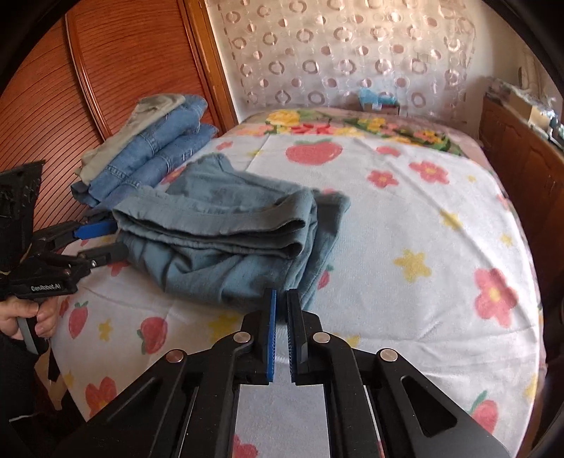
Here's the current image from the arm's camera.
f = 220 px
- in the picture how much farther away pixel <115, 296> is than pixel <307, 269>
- 2.7 centimeters.
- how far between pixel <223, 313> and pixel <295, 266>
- 6.5 centimeters.
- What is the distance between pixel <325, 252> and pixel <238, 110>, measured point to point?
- 239.8 centimeters.
